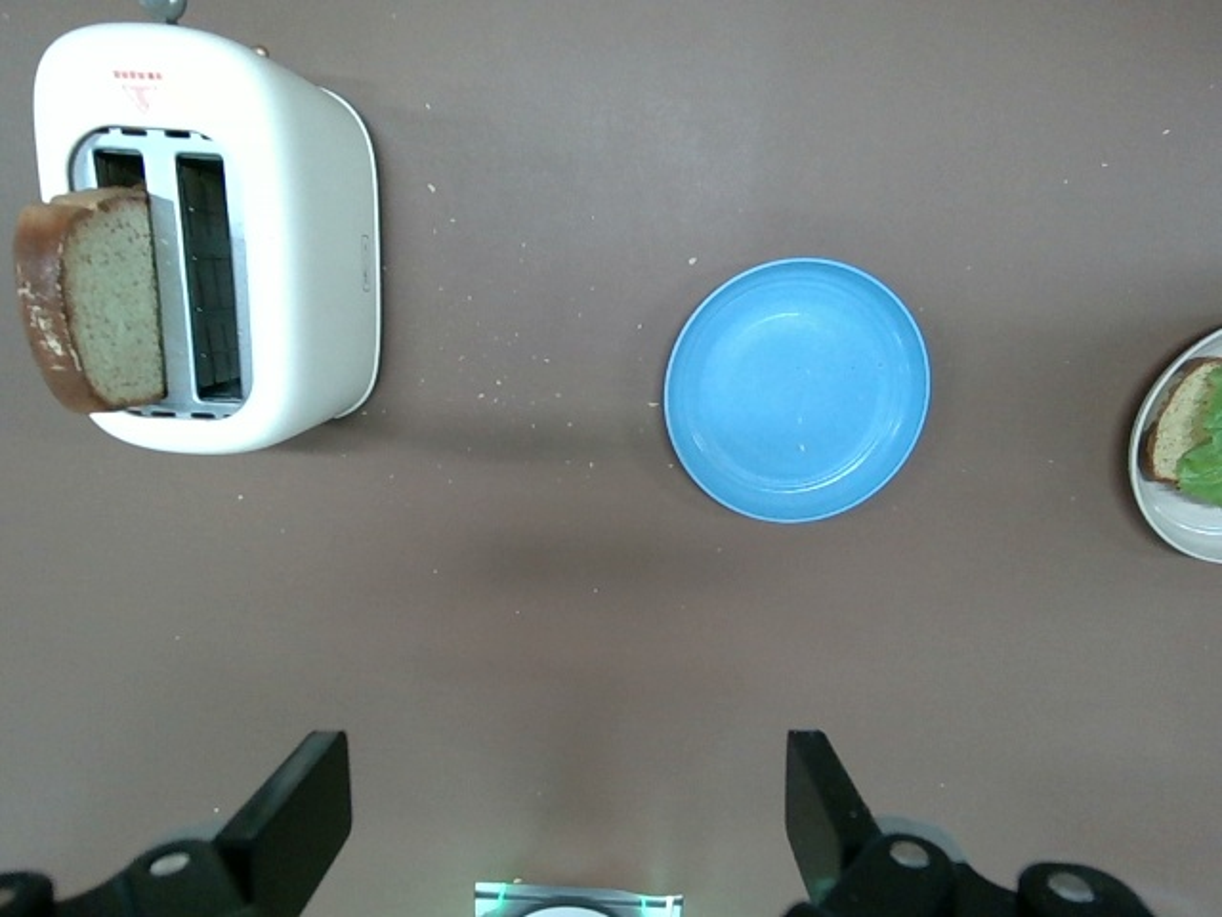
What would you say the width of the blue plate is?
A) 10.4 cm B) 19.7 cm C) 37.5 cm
B)
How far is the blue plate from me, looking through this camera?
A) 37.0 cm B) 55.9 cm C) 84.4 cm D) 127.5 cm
B)
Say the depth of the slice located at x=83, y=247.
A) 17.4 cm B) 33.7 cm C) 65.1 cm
B)
